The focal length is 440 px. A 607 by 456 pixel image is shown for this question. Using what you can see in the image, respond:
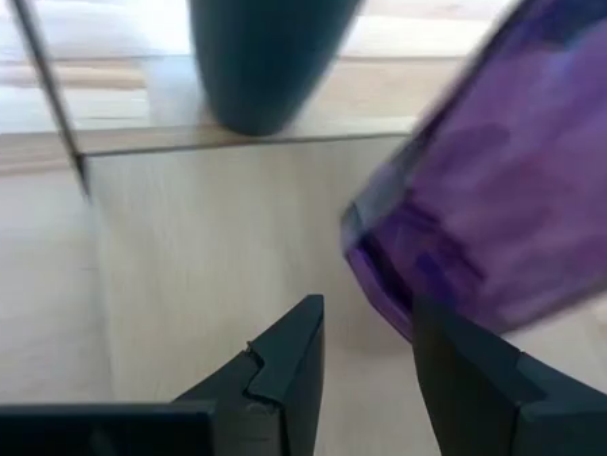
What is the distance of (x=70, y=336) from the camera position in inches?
7.00

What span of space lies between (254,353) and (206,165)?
0.387ft

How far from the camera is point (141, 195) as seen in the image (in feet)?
0.545

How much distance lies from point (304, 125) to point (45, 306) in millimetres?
162

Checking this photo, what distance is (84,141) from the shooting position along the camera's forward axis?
0.216m

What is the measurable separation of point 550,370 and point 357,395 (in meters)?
0.104

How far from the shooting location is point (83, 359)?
176 millimetres

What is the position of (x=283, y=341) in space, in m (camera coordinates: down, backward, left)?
(0.020, -0.078, 0.004)

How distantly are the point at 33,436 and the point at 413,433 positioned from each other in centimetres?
15.2

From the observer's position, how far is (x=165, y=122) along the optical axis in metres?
0.234

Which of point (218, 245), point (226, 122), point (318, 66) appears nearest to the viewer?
point (218, 245)

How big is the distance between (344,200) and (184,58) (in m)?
0.136

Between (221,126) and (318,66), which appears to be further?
(221,126)

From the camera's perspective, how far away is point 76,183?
20.5 centimetres

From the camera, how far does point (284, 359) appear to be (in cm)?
7.1

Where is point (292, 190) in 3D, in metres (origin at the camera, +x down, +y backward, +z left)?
(-0.016, -0.186, 0.004)

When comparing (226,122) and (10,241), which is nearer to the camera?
(10,241)

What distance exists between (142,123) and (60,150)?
41mm

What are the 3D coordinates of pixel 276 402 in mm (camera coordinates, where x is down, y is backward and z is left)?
(23, -58, 4)

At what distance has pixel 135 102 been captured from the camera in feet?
0.765

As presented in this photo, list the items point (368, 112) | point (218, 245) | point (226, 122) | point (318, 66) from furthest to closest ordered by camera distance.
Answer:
point (368, 112)
point (226, 122)
point (318, 66)
point (218, 245)

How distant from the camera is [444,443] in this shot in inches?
3.21

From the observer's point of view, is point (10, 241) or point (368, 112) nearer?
point (10, 241)
